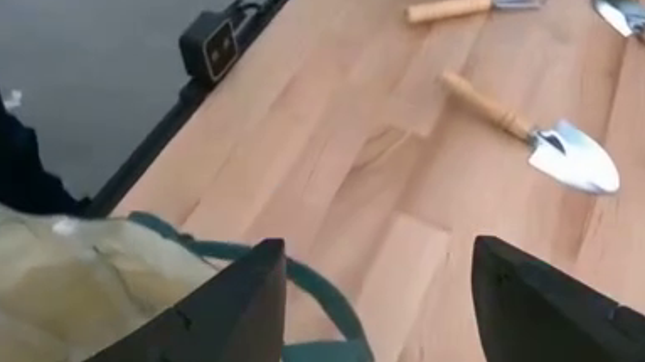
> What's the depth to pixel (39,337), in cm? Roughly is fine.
Looks like 33 cm.
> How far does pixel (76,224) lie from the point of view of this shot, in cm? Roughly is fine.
Looks like 26 cm.
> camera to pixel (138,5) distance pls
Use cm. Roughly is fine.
Maybe 185 cm.
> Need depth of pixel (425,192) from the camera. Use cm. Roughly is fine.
The camera is 44 cm from pixel (425,192).
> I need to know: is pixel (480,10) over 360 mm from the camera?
yes
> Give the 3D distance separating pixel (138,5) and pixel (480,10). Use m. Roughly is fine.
1.58 m
